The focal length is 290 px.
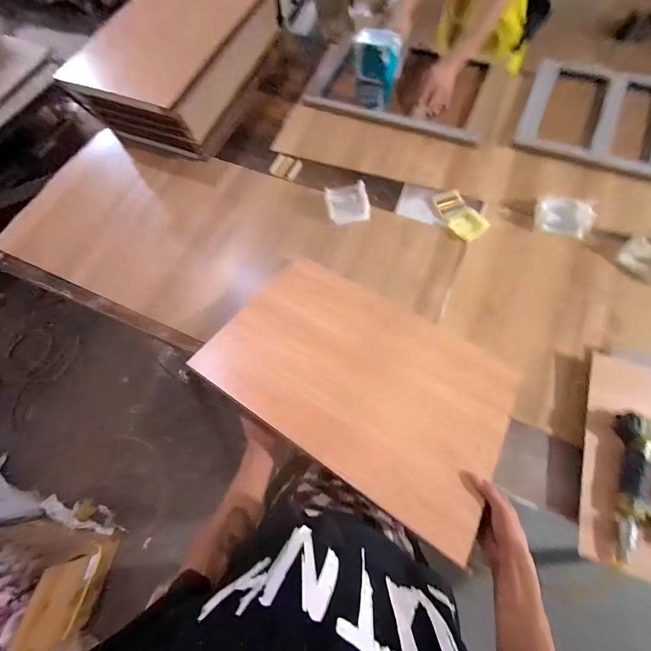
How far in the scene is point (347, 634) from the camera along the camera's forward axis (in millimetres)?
207

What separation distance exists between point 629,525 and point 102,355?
1913 millimetres

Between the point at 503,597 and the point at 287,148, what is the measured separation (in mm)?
1118

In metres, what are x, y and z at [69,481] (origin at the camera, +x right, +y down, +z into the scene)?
(-1.143, 0.695, 1.306)

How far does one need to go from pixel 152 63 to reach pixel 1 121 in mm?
880

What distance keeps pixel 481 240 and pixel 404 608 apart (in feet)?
2.43

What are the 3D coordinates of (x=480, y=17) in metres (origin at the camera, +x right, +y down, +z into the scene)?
(0.424, -0.841, 0.799)

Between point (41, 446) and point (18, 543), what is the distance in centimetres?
36.0

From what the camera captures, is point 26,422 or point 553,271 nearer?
point 553,271

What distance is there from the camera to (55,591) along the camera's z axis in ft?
3.16

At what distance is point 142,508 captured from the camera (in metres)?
1.30

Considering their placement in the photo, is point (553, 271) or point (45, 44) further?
point (45, 44)

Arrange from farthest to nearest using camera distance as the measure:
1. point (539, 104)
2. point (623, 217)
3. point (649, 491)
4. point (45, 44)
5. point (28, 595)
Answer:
1. point (45, 44)
2. point (28, 595)
3. point (539, 104)
4. point (623, 217)
5. point (649, 491)

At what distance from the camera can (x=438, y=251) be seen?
0.74 metres

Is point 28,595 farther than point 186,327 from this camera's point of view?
Yes

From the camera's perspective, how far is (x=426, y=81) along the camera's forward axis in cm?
87.4

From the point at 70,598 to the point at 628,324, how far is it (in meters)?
1.85

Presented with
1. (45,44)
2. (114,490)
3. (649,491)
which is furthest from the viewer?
(45,44)

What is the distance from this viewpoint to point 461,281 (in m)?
0.71

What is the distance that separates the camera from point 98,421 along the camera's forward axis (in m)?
1.42

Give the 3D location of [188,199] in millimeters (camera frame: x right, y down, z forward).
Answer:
(-383, -353, 821)

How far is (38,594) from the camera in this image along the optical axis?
36.91 inches

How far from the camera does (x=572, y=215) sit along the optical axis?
729mm
